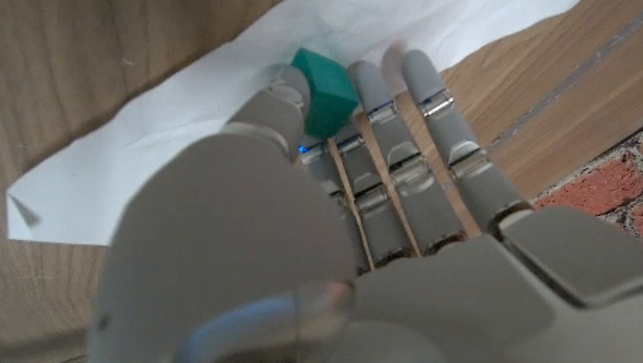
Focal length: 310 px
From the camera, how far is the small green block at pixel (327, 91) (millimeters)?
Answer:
131
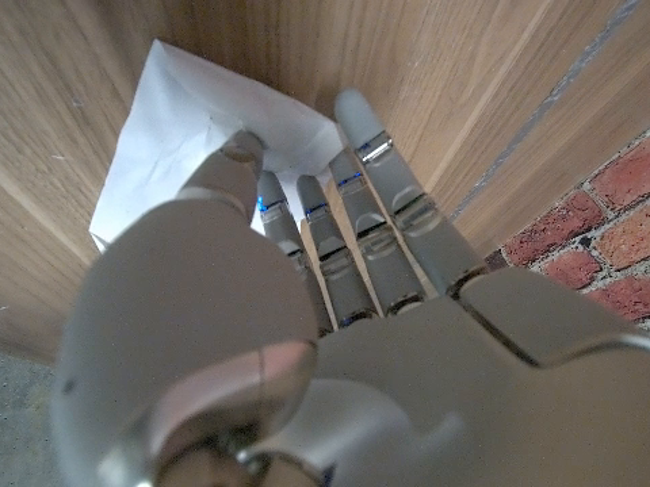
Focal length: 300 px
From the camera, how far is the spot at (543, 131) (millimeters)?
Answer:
293
